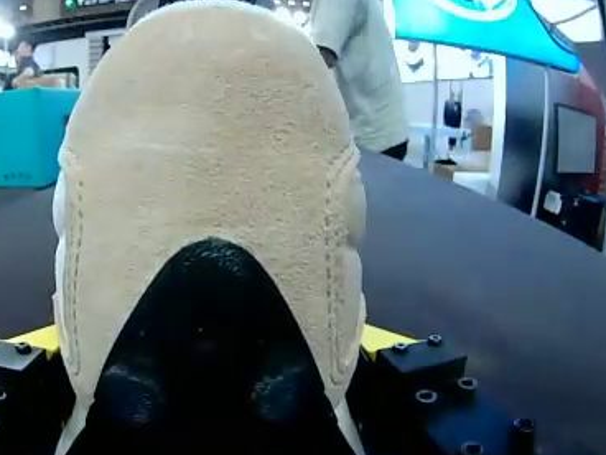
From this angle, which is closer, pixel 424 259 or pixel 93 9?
pixel 424 259

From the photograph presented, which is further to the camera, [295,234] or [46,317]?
[46,317]

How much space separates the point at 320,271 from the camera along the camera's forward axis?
0.068 meters

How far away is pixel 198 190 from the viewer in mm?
60

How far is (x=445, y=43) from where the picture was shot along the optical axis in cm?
126.8

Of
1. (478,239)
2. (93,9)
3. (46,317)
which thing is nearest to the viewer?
(46,317)

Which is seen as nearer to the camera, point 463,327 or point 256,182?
point 256,182

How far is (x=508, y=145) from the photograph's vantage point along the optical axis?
5.566ft

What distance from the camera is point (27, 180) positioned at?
356mm

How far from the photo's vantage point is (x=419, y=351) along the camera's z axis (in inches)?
3.21

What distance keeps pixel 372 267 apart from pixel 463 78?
3.728m

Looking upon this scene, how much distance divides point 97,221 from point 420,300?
0.192 m

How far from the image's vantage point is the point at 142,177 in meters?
0.057

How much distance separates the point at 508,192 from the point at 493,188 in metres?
0.098

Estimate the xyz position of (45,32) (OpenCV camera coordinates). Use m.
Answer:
(-4.692, -3.705, 4.462)

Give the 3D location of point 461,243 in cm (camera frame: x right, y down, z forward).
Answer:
(15.0, 1.7, 30.2)

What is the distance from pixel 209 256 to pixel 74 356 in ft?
0.122

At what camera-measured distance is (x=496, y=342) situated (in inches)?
6.42

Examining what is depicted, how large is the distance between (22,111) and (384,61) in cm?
105.4

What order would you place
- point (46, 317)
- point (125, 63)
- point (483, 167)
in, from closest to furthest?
point (125, 63), point (46, 317), point (483, 167)

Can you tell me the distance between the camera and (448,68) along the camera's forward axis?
338.6 cm

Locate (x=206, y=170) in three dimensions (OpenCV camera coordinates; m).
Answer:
(-0.017, -0.010, 0.060)

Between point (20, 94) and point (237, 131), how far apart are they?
454 mm
